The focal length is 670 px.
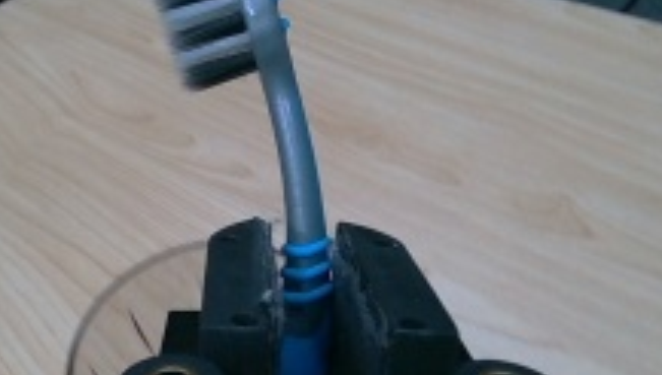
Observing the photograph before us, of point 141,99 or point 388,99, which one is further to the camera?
point 141,99

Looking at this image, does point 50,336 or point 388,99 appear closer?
point 50,336

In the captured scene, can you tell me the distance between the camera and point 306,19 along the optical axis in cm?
48.2

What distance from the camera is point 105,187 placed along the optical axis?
0.378 meters

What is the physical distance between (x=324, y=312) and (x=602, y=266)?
246 mm

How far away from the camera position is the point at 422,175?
360mm

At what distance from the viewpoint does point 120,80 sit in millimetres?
456

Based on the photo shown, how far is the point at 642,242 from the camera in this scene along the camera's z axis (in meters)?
0.316

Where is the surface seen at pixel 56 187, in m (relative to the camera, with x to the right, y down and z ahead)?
(-0.164, -0.001, 0.382)

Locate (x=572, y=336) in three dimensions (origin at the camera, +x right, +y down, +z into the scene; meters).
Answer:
(0.099, 0.062, 0.283)

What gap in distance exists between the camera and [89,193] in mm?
375

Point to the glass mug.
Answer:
[111,315]

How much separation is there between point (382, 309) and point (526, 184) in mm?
283

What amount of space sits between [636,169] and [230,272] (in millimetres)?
309

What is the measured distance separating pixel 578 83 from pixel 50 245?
31.0cm

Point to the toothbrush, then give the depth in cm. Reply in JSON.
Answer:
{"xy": [294, 166], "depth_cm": 9.3}

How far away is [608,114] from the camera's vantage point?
381mm

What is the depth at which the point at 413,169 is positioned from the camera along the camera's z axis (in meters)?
0.364

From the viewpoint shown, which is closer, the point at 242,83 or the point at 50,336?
the point at 50,336
